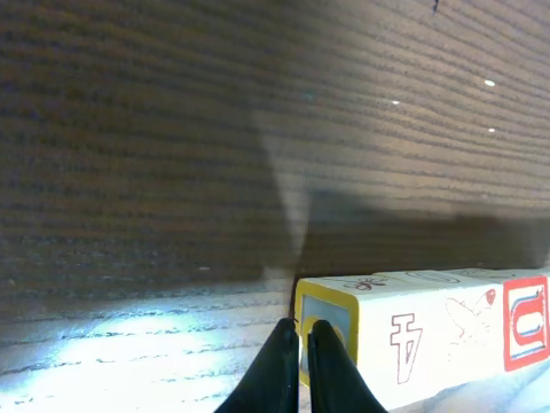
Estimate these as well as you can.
Are the camera and the spot at pixel (355,147) separated by more than 180 mm? (yes/no)
=> No.
What is the depth value of the spot at pixel (119,241)? Answer in millimetres. A rough figure will do.
=> 89
I'd like to know which is nearer the camera: the spot at pixel (454,220) or the spot at pixel (213,205).
=> spot at pixel (213,205)
